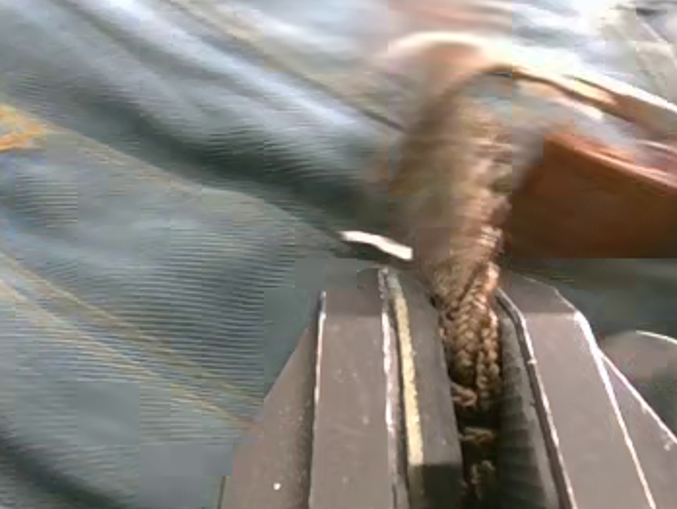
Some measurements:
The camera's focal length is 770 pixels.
- Work out whether the point at (x=169, y=274) or the belt seen at (x=454, y=212) is the more distant one.
- It's the point at (x=169, y=274).
- The point at (x=0, y=352) is further than the point at (x=377, y=459) by how much?
- 70 millimeters, approximately.
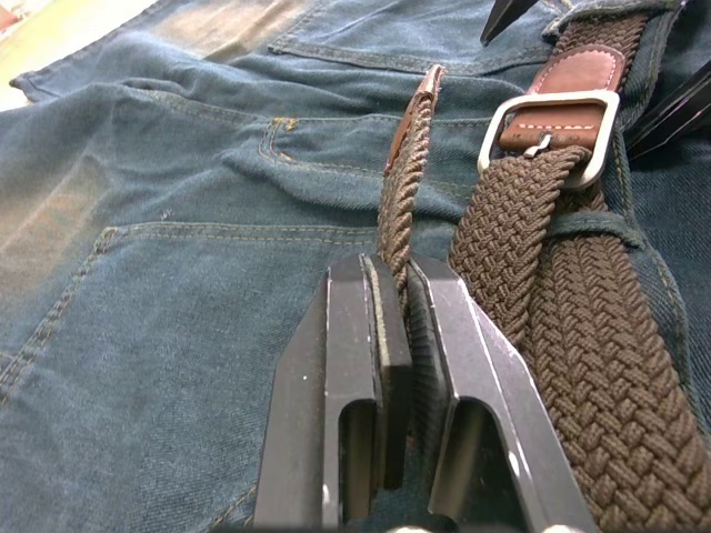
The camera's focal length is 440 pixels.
- Work out whether the point at (x=163, y=442) or the braided belt seen at (x=554, y=334) is the more distant one.
- It's the point at (x=163, y=442).
- The point at (x=97, y=441) is further than the point at (x=611, y=224) by how much?
- 47 millimeters, approximately.
